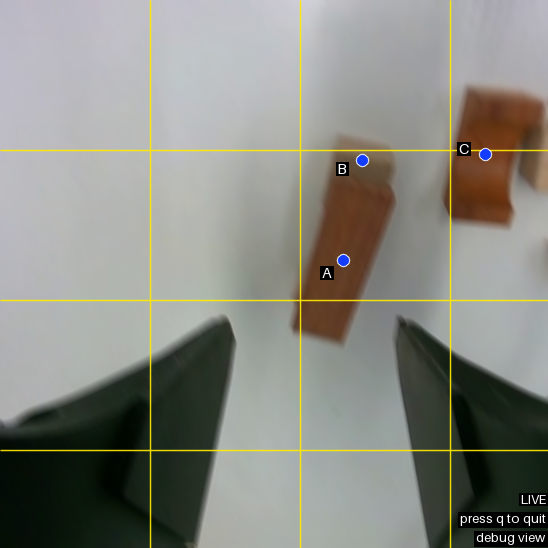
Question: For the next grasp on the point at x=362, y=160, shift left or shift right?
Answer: I'm going with right.

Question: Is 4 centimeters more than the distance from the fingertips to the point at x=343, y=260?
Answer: No

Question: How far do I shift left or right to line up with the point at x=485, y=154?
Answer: That's 8.4 centimeters right.

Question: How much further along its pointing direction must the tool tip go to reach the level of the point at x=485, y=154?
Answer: Estimated 10.6 centimeters.

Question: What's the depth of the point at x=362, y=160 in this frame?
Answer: It's 20.9 centimeters away.

